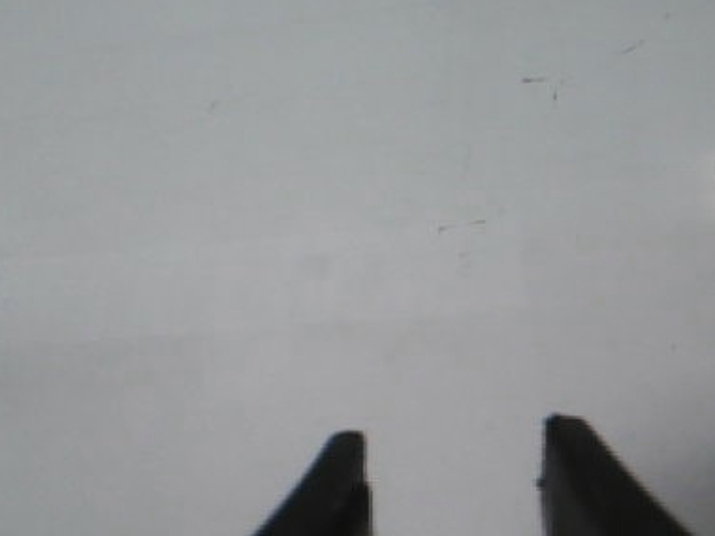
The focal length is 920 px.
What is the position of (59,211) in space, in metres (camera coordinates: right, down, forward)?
(-0.101, -0.020, 0.331)

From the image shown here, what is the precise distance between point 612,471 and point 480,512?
0.190 meters

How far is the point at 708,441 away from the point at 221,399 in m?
0.152

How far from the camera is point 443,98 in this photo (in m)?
0.304

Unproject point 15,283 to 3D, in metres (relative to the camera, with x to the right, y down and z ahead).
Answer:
(-0.115, 0.005, 0.330)

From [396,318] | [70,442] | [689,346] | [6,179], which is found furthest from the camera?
[6,179]

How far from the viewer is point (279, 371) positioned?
302 mm

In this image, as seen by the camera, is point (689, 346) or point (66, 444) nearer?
point (689, 346)

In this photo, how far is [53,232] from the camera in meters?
0.330

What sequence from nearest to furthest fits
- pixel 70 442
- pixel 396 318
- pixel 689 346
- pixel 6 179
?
pixel 689 346, pixel 396 318, pixel 70 442, pixel 6 179

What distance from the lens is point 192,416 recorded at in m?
0.307

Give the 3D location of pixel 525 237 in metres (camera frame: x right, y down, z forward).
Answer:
(0.053, -0.009, 0.289)

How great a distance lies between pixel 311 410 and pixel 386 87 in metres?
0.109

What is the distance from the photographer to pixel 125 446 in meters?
0.311

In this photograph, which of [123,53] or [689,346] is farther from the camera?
[123,53]

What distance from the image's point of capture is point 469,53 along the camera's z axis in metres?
0.304

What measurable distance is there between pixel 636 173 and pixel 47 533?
22.0 cm

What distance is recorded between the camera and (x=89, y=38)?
339 millimetres

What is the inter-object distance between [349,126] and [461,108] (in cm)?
3.8

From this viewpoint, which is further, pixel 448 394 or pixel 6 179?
pixel 6 179

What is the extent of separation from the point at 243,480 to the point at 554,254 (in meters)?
0.121

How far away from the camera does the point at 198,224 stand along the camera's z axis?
31.7 cm

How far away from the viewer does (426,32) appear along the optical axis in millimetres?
309
